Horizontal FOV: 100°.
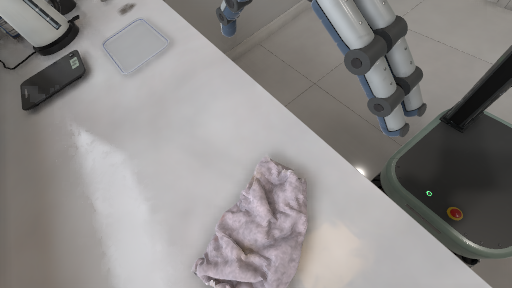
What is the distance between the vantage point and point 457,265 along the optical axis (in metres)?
0.291

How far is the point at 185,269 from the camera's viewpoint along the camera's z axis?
0.365 m

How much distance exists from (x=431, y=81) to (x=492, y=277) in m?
1.056

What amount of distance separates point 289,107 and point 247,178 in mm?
1169

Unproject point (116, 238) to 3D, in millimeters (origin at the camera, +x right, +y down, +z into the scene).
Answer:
(-268, 182, 419)

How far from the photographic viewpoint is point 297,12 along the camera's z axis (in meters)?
1.924

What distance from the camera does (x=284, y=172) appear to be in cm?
37.9

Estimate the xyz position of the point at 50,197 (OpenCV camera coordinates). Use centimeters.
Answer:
(-47.5, 12.4, 50.3)

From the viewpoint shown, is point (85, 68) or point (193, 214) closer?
point (193, 214)

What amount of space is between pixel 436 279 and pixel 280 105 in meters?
0.374

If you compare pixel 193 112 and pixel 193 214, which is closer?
pixel 193 214

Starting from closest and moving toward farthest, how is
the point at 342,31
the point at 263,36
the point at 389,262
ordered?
the point at 342,31 → the point at 389,262 → the point at 263,36

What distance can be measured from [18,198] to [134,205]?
1.095 feet

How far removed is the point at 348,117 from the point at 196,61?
1.071 m

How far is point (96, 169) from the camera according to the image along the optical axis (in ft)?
1.679

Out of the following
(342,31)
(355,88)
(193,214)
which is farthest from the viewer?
(355,88)

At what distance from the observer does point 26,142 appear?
0.617 meters

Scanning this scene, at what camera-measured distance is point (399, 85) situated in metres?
0.147

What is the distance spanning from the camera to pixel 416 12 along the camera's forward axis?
1.656 meters

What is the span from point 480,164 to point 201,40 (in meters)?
1.140

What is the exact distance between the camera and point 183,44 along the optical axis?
667 millimetres

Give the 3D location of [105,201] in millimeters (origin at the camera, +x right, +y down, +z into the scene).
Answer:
(-320, 122, 464)

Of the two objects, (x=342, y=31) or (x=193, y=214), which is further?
(x=193, y=214)
